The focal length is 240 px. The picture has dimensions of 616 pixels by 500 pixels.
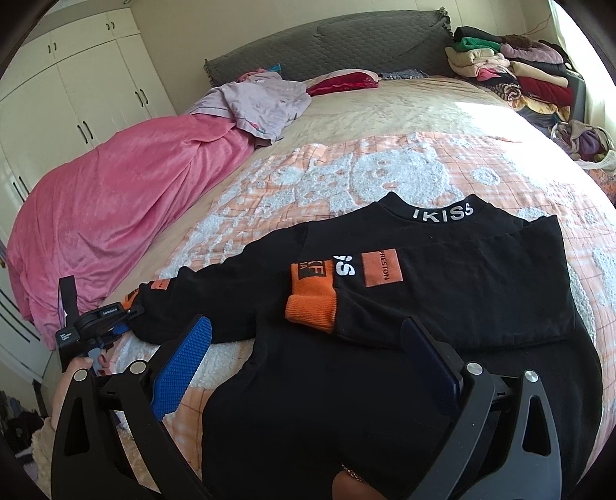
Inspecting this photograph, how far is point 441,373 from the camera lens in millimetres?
68

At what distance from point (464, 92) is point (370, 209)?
107.4cm

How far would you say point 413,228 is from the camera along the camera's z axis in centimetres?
27.9

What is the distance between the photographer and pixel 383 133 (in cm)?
55.2

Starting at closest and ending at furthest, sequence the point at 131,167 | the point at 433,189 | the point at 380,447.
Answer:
the point at 380,447, the point at 433,189, the point at 131,167

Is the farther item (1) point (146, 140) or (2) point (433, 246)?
(1) point (146, 140)

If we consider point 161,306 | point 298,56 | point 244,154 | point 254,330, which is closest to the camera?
point 254,330

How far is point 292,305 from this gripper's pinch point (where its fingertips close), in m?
0.093

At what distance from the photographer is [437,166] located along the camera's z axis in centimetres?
37.8

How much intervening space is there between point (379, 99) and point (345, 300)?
3.251 ft

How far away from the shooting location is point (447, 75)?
1.153 meters

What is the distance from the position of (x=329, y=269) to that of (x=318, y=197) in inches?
7.41

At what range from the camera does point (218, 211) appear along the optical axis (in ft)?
1.534

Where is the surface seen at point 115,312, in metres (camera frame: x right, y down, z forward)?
(-0.280, 0.088, 0.255)

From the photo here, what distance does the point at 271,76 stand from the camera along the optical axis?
1292 mm

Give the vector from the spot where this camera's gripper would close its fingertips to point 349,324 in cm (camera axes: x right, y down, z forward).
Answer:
(3.8, 2.8, 7.5)

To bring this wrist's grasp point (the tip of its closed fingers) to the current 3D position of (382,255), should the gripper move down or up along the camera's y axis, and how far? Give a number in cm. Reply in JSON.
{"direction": "up", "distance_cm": 3.3}

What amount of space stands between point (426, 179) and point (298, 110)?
79.6 centimetres

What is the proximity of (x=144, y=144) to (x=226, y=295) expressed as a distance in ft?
1.590

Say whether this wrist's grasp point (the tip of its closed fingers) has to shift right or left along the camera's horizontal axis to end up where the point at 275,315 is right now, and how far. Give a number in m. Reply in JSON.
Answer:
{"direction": "left", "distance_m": 0.033}

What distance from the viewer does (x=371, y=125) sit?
0.616 meters

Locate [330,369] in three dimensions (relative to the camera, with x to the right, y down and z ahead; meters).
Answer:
(0.021, 0.104, 0.192)

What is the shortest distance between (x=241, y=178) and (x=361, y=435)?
594 millimetres

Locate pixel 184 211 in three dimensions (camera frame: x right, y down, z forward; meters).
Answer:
(-0.327, -0.110, 0.571)

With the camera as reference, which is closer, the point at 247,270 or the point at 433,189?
the point at 247,270

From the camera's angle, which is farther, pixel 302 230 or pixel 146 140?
pixel 146 140

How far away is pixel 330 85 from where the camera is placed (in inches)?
47.01
